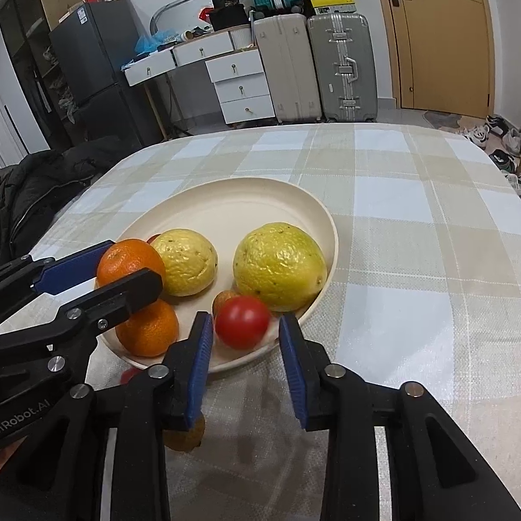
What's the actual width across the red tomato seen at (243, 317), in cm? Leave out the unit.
2.7

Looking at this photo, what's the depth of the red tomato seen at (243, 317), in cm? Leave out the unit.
13.6

